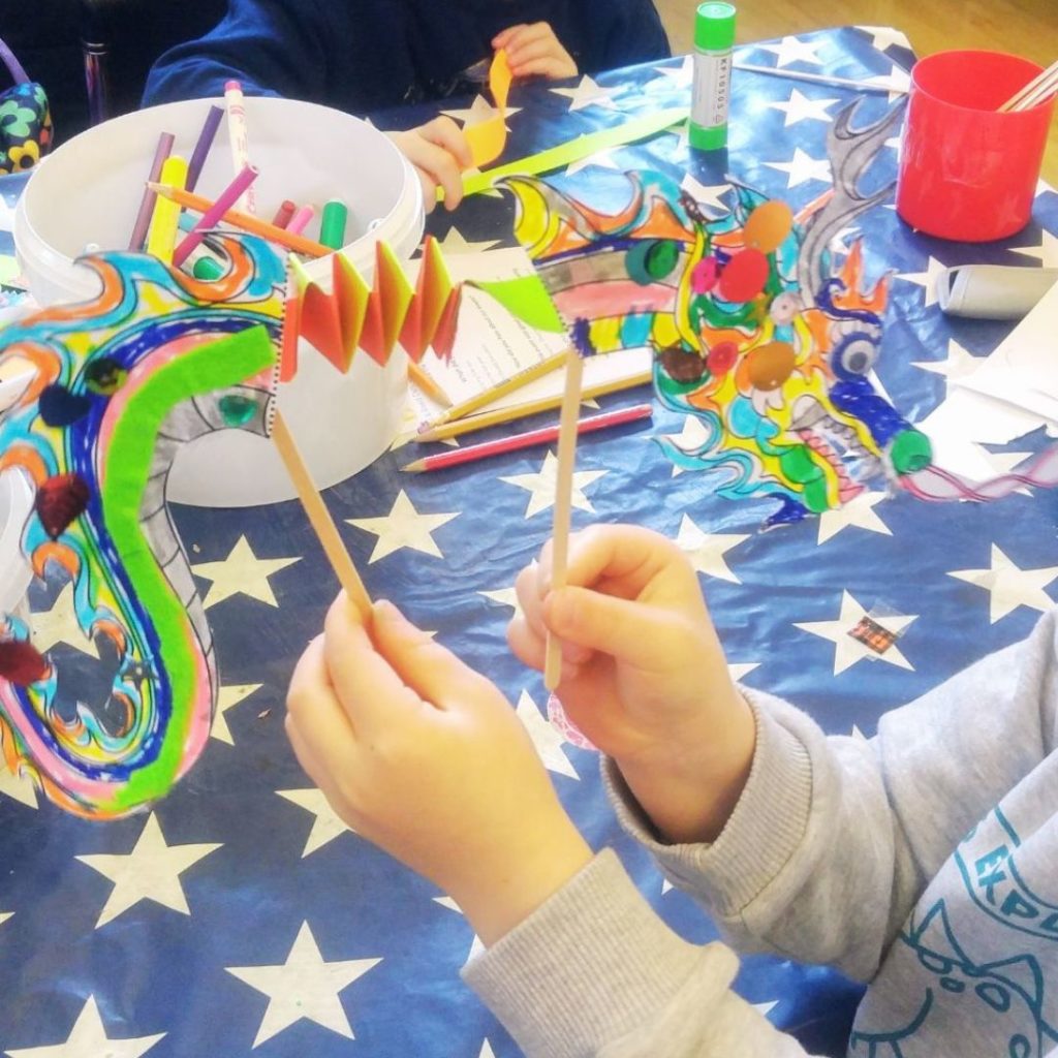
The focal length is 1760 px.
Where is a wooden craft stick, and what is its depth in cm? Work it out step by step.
Position in the image: (563, 500)
Endpoints: (550, 688), (572, 348)
Span in pixels = √((572 - 550)² + (688 - 348)²) = 341 px
True span ≈ 13.8 cm
Distance = focal length · true span / span in pixels = 1760 · 13.8 / 341 = 71.2 cm
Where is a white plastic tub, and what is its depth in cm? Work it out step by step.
Position in the image: (288, 172)
Endpoints: (129, 115), (380, 454)
Span in pixels = √((380 - 129)² + (454 - 115)²) = 422 px
True span ≈ 23.4 cm
Distance = focal length · true span / span in pixels = 1760 · 23.4 / 422 = 97.6 cm
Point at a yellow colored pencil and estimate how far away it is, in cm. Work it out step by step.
Position in the image: (527, 408)
Endpoints: (414, 438), (652, 375)
Span in pixels = √((652 - 414)² + (438 - 375)²) = 246 px
True span ≈ 14.2 cm
Distance = focal length · true span / span in pixels = 1760 · 14.2 / 246 = 101.6 cm
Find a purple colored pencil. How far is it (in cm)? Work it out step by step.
Position in the image: (149, 193)
Endpoints: (133, 250), (167, 132)
Span in pixels = √((167 - 133)² + (250 - 132)²) = 123 px
True span ≈ 6.8 cm
Distance = focal length · true span / span in pixels = 1760 · 6.8 / 123 = 97.3 cm
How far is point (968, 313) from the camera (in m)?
1.074
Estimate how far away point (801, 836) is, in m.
0.788
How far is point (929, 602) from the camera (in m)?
0.928
